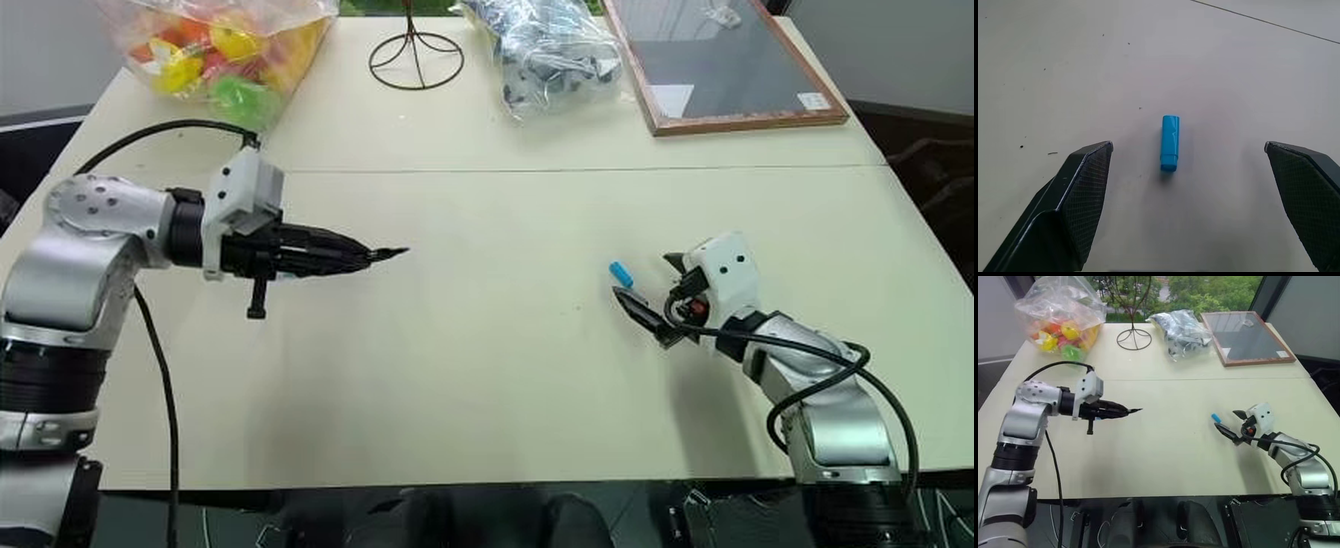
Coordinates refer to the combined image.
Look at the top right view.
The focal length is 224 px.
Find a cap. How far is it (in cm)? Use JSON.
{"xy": [1170, 142], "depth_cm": 11.6}
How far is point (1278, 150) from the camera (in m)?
0.09
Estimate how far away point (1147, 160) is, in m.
0.12
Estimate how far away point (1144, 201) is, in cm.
11.0
